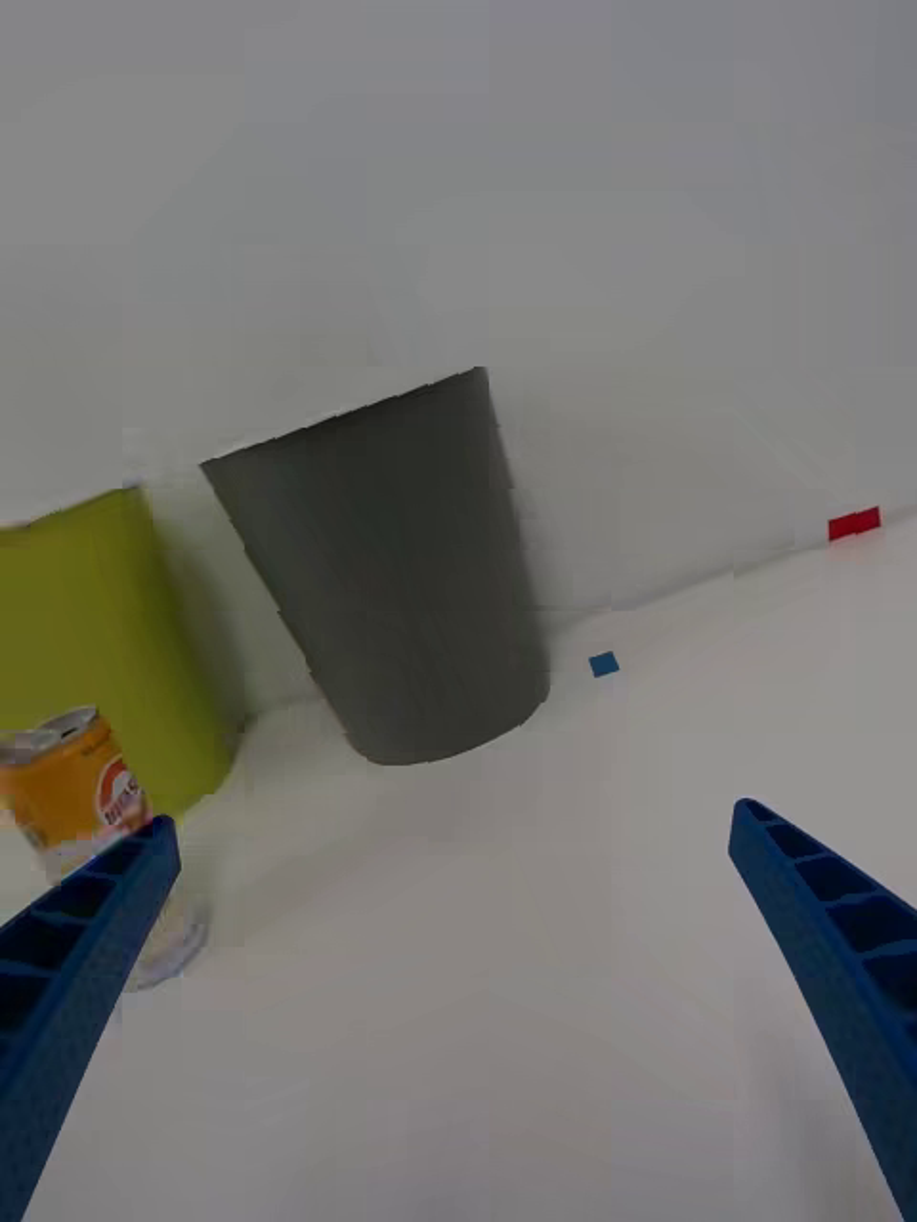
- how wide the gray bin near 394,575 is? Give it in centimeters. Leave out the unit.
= 17
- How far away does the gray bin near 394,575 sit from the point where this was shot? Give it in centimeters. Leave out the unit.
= 45
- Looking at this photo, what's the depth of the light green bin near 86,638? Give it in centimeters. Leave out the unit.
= 48
